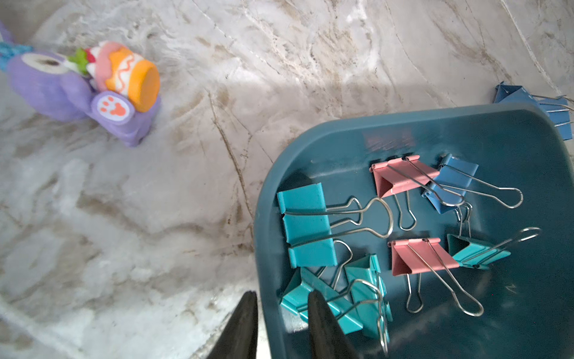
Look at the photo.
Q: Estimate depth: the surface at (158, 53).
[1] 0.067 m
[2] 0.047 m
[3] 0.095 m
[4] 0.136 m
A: [4]
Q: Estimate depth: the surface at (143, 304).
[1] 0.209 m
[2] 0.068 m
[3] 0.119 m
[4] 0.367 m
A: [3]
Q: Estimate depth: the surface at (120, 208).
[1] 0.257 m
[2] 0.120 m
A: [2]
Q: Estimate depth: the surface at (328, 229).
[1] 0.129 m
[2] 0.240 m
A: [1]
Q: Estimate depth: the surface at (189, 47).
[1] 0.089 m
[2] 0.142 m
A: [2]
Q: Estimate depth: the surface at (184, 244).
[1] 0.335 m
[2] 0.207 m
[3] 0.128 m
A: [3]
